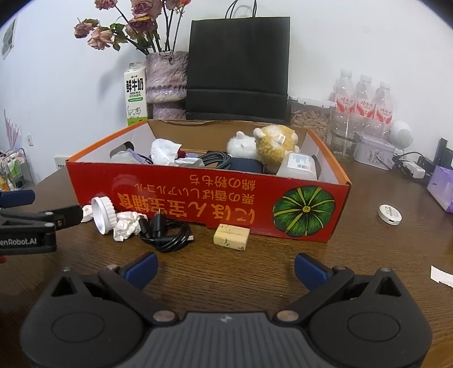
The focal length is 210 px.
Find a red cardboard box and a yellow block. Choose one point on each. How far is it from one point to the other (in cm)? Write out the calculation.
Red cardboard box: pixel (198, 195), depth ≈ 20.0 cm
Yellow block: pixel (232, 236), depth ≈ 20.1 cm
Offset across the image ≈ 5.1 cm
Depth offset = 20.1 − 20.0 = 0.1 cm
Distance = √(offset across the image² + depth offset²) = √(5.1² + 0.1²) = 5.1 cm
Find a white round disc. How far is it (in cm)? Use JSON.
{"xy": [390, 214], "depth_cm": 23.9}
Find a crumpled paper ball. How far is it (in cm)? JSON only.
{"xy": [125, 225], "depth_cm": 20.2}
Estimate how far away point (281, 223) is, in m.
0.202
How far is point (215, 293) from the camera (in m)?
0.160
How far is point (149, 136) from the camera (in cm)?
40.0
